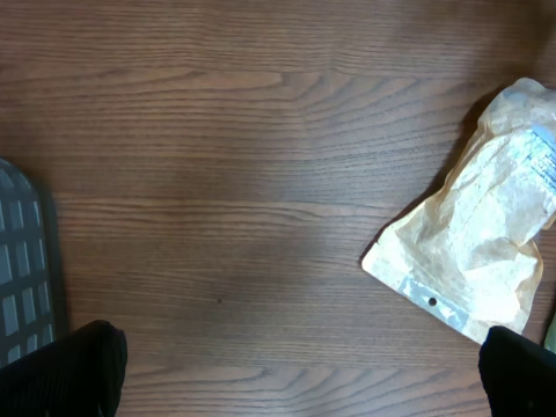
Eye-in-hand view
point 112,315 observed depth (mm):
372
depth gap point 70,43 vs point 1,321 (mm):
106
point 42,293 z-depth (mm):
315
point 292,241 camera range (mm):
363
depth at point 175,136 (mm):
365
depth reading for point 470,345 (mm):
359
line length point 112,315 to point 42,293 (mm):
74
